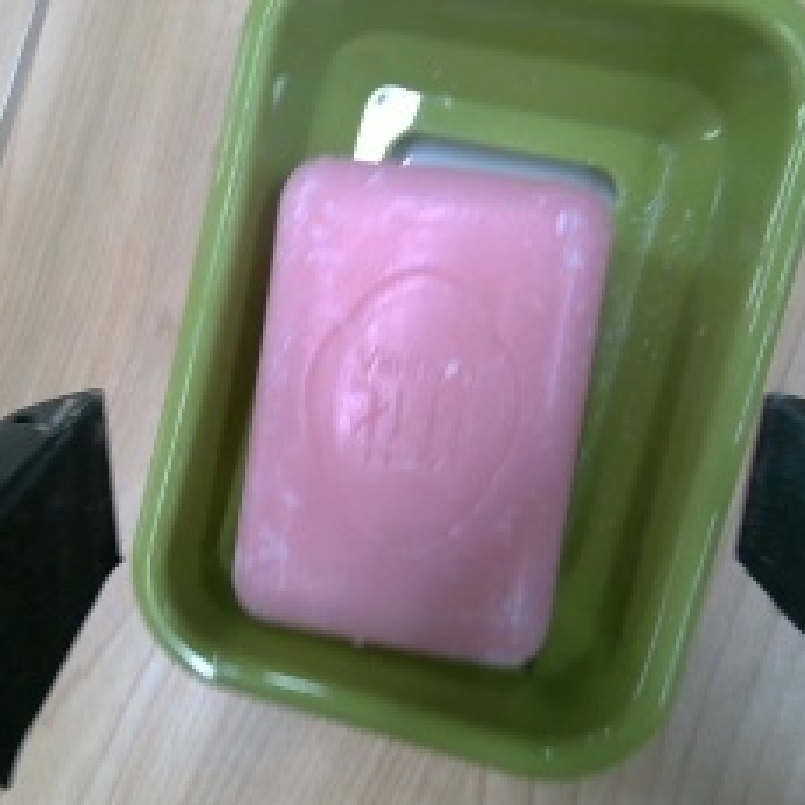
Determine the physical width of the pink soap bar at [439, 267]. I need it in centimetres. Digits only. 4.9
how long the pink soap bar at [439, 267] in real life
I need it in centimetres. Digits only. 7.3
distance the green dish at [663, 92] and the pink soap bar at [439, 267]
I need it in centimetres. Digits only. 5.1
